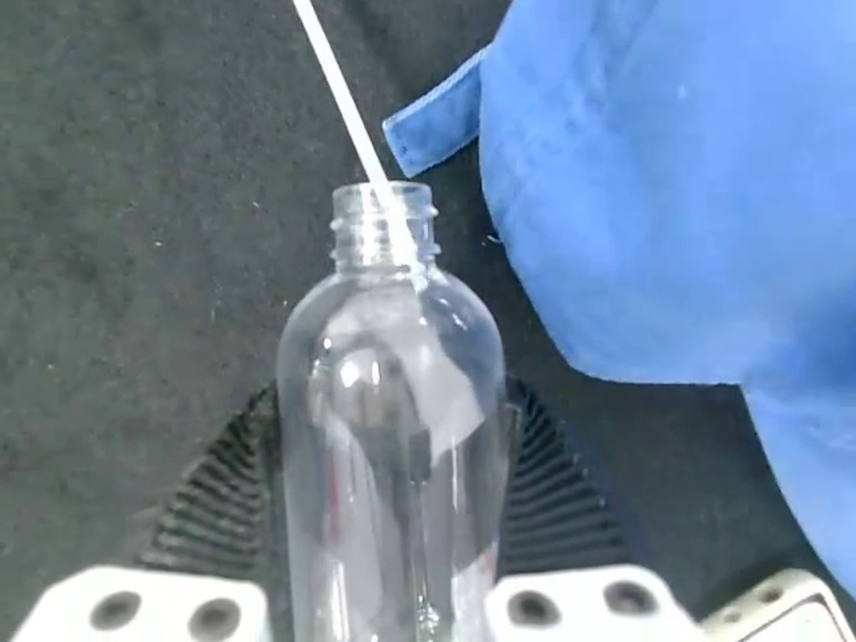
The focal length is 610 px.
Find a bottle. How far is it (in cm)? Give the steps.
Position in the image: (391, 364)
Edges: (281, 422), (504, 407)
Size in the image = sqrt((504 - 281)**2 + (422 - 407)**2) = 224 px
Actual size ~ 4.2 cm
Depth = focal length * actual size / size in the image = 610 * 4.2 / 224 = 11.4 cm
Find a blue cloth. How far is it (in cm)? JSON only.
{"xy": [666, 141], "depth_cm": 8.7}
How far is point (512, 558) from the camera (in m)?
0.087
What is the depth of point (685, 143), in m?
0.085
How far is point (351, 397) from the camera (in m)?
0.109
